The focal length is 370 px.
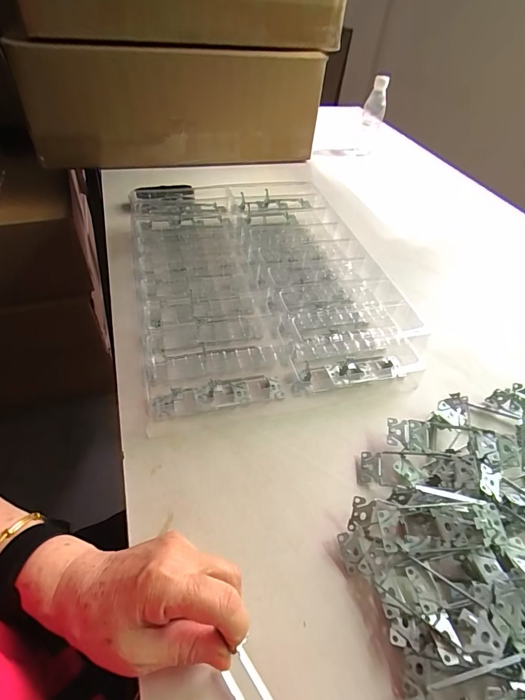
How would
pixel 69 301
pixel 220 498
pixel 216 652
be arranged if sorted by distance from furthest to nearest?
pixel 69 301
pixel 220 498
pixel 216 652

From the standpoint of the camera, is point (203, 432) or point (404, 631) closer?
point (404, 631)

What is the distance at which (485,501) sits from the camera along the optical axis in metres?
0.331

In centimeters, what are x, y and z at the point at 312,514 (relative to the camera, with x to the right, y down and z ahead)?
(4.8, 15.8, 35.4)

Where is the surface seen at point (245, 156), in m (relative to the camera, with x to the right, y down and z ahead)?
(-0.041, -0.479, 0.913)

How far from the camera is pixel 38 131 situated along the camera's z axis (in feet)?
2.692

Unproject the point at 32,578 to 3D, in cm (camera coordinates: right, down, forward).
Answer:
(-16.3, 16.1, 26.1)

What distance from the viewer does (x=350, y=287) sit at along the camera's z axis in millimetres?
520

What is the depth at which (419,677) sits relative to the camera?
0.888ft

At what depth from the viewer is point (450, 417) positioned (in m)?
0.416

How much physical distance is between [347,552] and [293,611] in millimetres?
66

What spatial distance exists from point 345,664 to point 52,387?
112.4cm

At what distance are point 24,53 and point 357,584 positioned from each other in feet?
3.130

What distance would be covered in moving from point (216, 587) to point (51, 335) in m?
1.017

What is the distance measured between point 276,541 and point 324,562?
4.5cm

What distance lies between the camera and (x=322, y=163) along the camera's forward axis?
3.202 ft

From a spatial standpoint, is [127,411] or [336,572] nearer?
[336,572]

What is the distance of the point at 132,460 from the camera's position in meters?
0.375

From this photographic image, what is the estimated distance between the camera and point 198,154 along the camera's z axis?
908 mm

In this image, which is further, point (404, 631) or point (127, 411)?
point (127, 411)

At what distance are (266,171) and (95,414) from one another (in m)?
0.898

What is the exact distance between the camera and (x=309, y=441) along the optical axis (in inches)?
15.99

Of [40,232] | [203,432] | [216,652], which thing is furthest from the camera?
[40,232]
